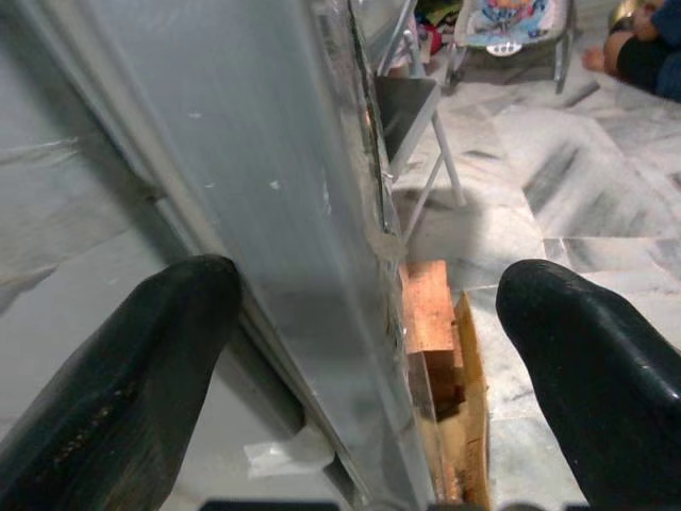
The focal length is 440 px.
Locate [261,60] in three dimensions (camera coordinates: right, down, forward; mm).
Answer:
(-13, -31, 68)

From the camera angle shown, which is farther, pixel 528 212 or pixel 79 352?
pixel 528 212

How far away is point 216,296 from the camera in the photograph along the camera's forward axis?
0.089 m

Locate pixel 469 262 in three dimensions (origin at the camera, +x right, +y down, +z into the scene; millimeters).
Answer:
(292, 14, 1004)

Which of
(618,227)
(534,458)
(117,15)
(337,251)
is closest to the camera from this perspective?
(117,15)

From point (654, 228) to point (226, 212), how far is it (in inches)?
45.93

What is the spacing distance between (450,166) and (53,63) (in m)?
1.045

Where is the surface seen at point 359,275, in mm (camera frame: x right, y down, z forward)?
(4, 4, 102)

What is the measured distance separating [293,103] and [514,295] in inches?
2.44

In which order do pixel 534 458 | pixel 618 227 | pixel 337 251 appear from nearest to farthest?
1. pixel 337 251
2. pixel 534 458
3. pixel 618 227

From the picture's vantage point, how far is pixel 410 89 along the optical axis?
2.997 feet

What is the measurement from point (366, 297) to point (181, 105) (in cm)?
6.0

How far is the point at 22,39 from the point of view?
0.067 metres

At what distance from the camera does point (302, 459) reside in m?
0.172

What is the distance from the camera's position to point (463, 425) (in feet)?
2.575

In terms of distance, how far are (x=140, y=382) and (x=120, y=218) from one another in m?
0.043

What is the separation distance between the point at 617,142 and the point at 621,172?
5.25 inches

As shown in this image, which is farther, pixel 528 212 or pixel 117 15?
pixel 528 212

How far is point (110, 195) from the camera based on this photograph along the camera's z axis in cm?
8.6

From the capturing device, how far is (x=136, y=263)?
9.5cm

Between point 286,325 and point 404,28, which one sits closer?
point 286,325

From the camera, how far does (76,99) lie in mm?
74

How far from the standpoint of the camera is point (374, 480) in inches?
7.83
